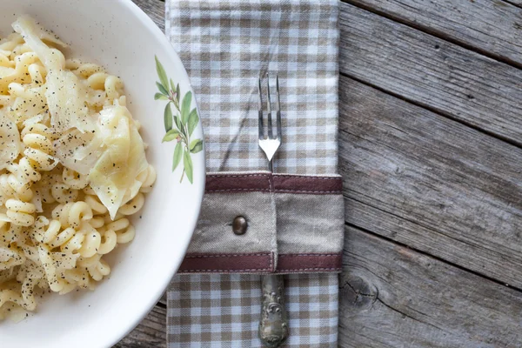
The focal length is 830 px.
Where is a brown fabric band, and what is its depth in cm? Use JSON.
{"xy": [259, 264], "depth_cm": 57.5}
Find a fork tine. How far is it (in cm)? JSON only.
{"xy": [278, 110], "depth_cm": 58.2}
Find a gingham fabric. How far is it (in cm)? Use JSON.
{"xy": [240, 311], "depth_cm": 59.2}
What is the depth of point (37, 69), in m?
0.521
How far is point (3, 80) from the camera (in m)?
0.524
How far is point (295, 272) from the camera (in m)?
0.583
